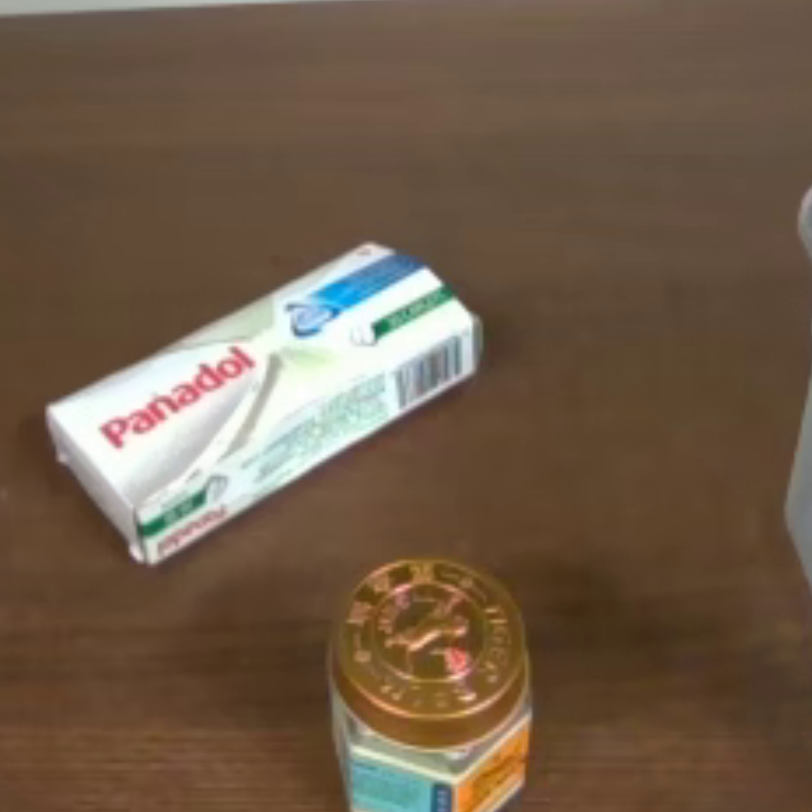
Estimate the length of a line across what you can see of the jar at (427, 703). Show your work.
Physical size ≈ 3.8 cm
Opposite edges: (334, 703), (530, 703)
Size in pixels = 530 - 334 = 196 px
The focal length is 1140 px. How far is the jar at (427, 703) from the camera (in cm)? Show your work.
Distance = focal length · physical size / size in pixels = 1140 · 3.8 / 196 = 22.1 cm
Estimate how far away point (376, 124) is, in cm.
50.5
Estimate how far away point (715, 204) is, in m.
0.438
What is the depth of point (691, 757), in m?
0.255
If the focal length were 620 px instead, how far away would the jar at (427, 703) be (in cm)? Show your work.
Distance = focal length · physical size / size in pixels = 620 · 3.8 / 196 = 12.0 cm
